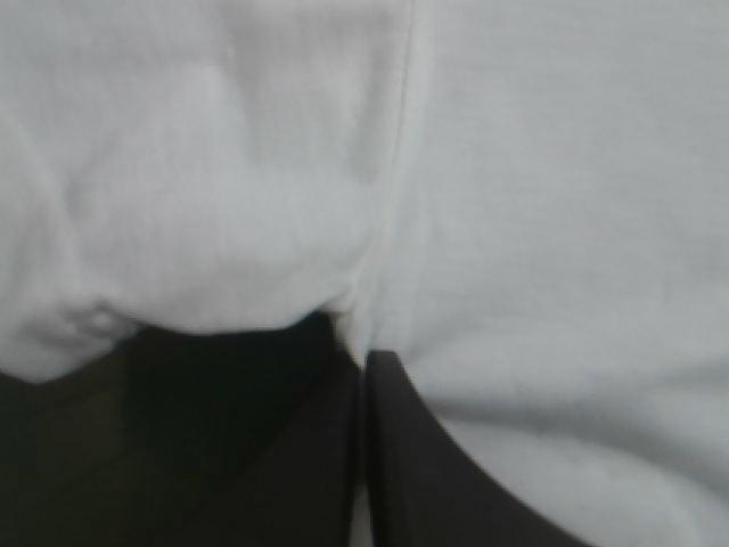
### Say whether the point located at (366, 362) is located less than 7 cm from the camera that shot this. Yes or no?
No.

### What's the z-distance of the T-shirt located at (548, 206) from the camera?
Depth: 13.6 cm.

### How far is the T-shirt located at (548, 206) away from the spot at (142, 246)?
Around 9.4 cm.

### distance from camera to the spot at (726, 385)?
The spot at (726, 385) sits about 13.8 cm away.

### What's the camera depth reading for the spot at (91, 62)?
Looks like 13.0 cm.

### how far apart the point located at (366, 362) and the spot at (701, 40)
My estimate is 11.0 cm.

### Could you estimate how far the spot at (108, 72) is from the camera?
13.0 cm, roughly.

